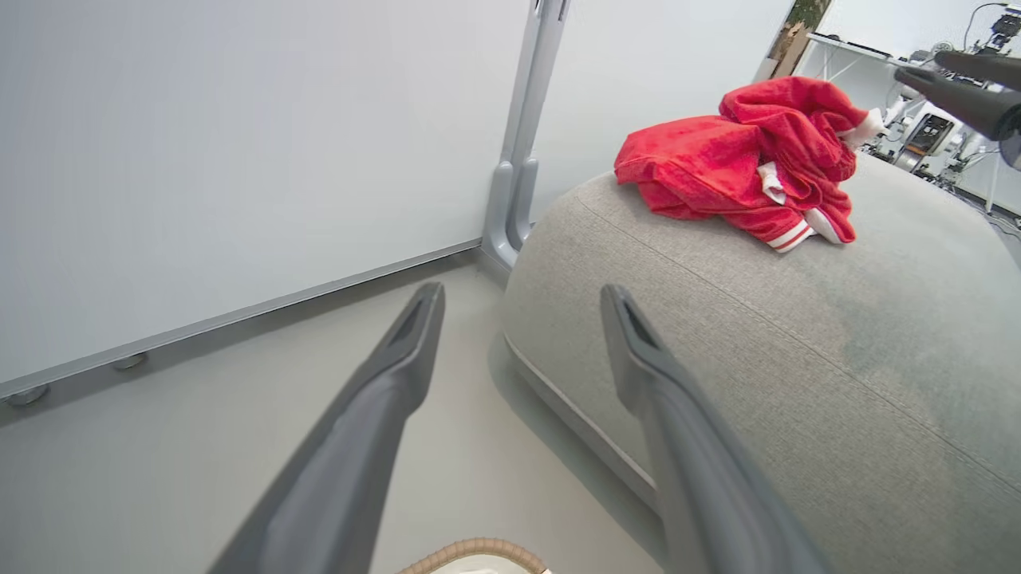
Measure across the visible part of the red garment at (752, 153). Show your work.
Actual size ≈ 19.5 cm
Opposite edges: (646, 128), (848, 177)
Size in pixels = √((848 - 646)² + (177 - 128)²) = 208 px
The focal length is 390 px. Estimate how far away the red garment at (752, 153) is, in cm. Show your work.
Depth = focal length · actual size / size in pixels = 390 · 19.5 / 208 = 36.6 cm
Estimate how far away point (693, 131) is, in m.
0.376
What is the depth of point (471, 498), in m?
0.466
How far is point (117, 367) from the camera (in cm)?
48.6
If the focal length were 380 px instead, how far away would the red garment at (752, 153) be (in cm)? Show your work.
Depth = focal length · actual size / size in pixels = 380 · 19.5 / 208 = 35.6 cm
